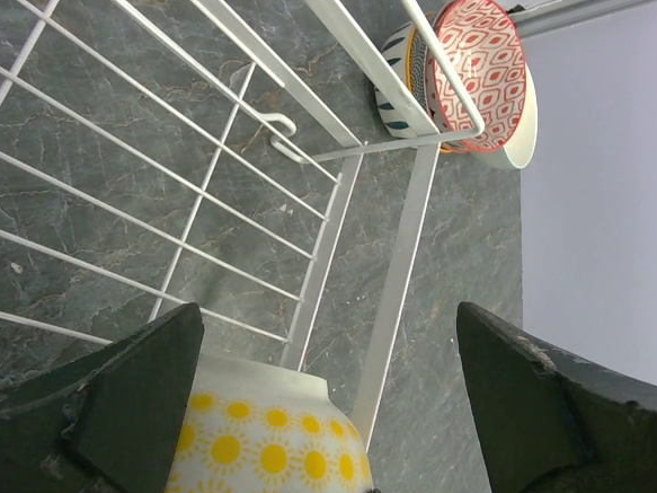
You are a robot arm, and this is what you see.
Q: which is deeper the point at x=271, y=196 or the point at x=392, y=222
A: the point at x=392, y=222
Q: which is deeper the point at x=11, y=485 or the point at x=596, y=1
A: the point at x=596, y=1
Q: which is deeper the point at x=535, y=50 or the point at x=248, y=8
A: the point at x=535, y=50
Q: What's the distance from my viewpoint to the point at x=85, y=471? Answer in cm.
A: roughly 7.9 centimeters
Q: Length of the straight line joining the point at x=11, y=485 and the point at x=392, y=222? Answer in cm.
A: roughly 36.8 centimeters
